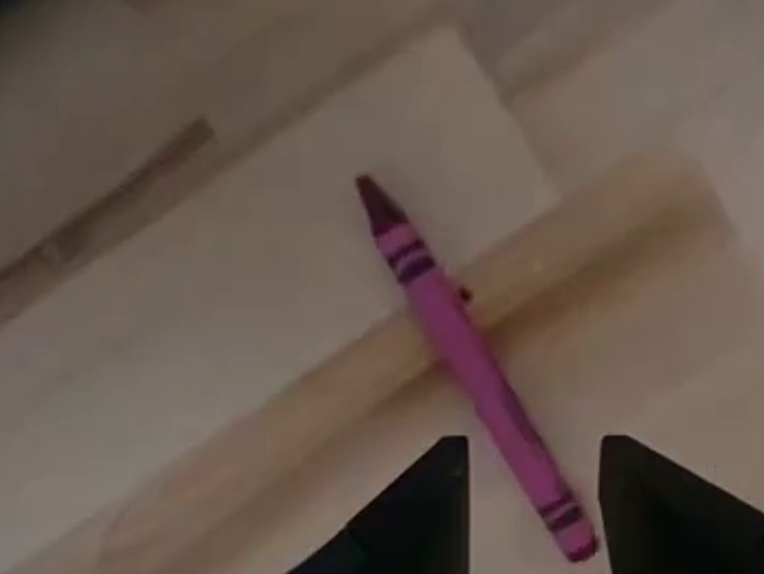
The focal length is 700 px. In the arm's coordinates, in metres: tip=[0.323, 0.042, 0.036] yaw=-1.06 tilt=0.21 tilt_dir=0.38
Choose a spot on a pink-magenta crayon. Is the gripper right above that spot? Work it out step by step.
Pink-magenta crayon: at (433, 293)
Where the gripper would land: (523, 408)
Error right in the image ≈ -0.017 m
Error up in the image ≈ 0.025 m
Image right, in the arm's axes = (cos(yaw), sin(yaw)) = (cos(-1.06), sin(-1.06)) = (0.489, -0.872)
Image up, in the arm's axes = (-sin(yaw), cos(yaw)) = (0.872, 0.489)
Move = error right * image right + error up * image up = -0.017 * (0.489, -0.872) + 0.025 * (0.872, 0.489) = (0.013, 0.027) m
New position = tip + move = (0.323, 0.042) + (0.013, 0.027) = (0.336, 0.069) m
Length of the move = sqrt(0.013^2 + 0.027^2) = 0.030 m
Lined up (within 0.02 m)? 0.030 >= 0.02, so no
